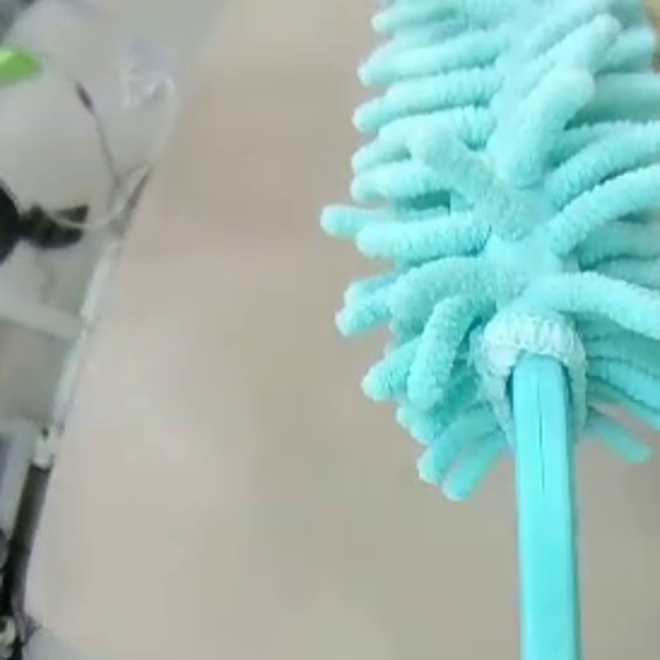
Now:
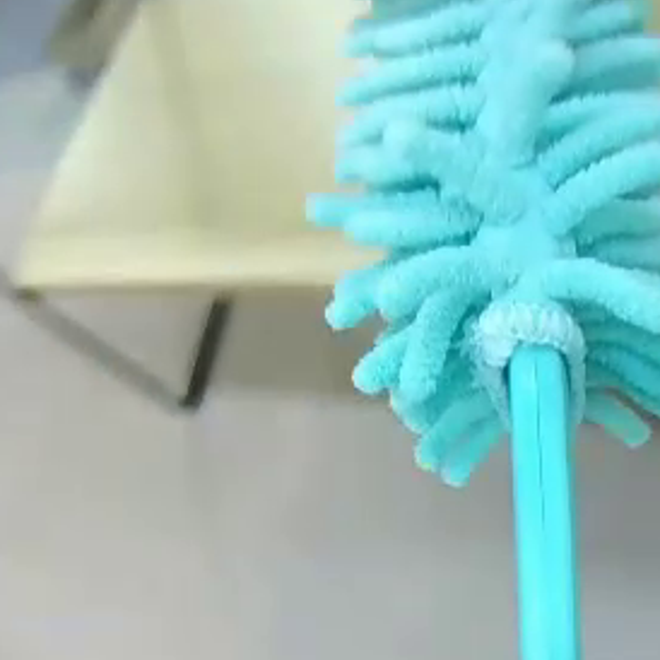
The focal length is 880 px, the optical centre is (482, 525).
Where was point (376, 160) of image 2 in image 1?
moved
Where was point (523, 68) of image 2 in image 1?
moved
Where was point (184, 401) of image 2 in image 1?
hidden
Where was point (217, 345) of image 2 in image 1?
hidden
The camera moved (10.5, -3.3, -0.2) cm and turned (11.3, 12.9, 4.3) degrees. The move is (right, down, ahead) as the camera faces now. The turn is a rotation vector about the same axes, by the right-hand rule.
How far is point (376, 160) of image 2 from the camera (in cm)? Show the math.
In image 1: it moved, so can't triangulate
Estimated depth ≈ 15.4 cm
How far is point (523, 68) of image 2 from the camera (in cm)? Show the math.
In image 1: it moved, so can't triangulate
Estimated depth ≈ 14.3 cm
